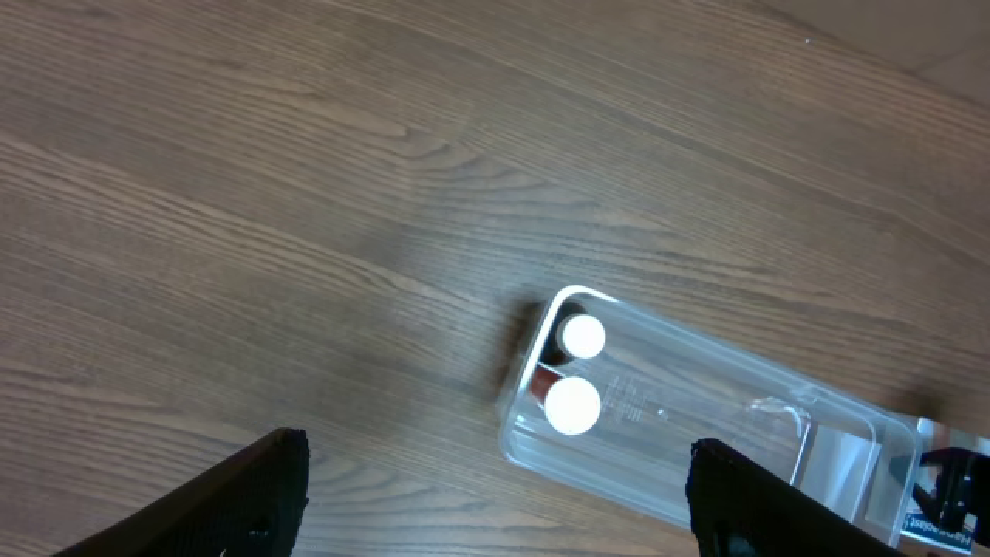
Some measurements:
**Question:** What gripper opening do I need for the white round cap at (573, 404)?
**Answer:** ~3.3 centimetres.

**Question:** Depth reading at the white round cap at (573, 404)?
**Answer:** ~30.1 centimetres.

